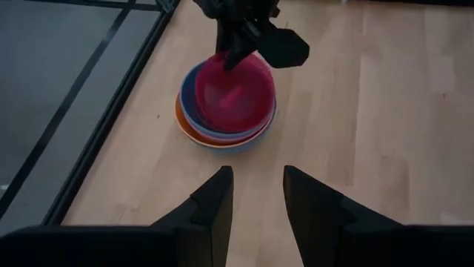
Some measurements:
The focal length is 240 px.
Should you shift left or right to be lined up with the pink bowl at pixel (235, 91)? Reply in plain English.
My answer: left.
